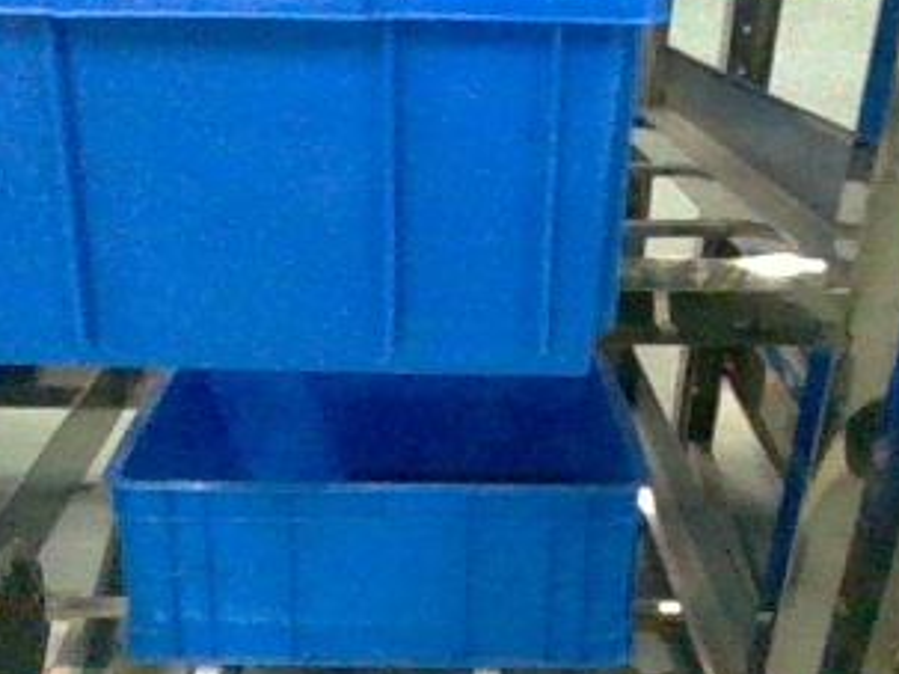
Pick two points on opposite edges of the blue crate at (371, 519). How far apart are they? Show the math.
Real size ≈ 40.5 cm
Opposite edges: (117, 519), (639, 519)
Apparent size = 639 − 117 = 522 px
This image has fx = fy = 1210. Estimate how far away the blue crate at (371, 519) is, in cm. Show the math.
Depth = focal length × real size ÷ apparent size = 1210 × 40.5 ÷ 522 = 93.9 cm
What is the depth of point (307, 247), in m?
0.506
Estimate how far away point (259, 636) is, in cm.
97.1
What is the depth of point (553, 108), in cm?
47.7
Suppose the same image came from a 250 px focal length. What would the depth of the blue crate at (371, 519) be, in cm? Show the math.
Depth = focal length × real size ÷ apparent size = 250 × 40.5 ÷ 522 = 19.4 cm
